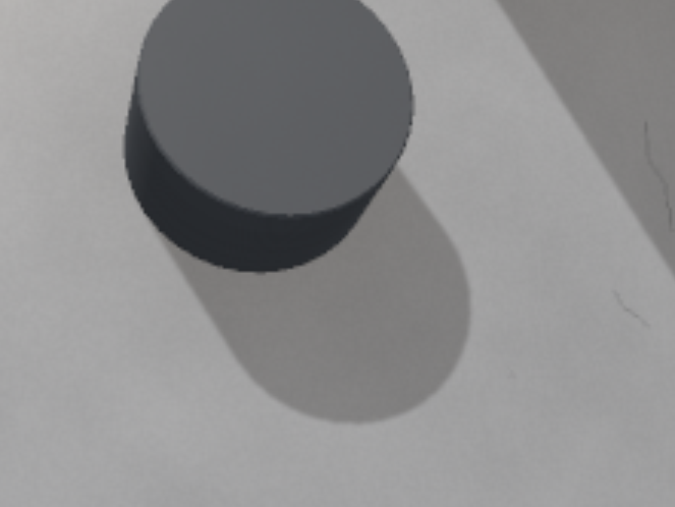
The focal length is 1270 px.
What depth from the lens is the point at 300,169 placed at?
0.566 ft

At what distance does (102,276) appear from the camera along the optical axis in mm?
185

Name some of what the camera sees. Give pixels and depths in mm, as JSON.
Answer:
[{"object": "cylinder", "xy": [264, 117], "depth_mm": 174}]

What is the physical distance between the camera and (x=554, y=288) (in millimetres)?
202

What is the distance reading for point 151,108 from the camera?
171 millimetres
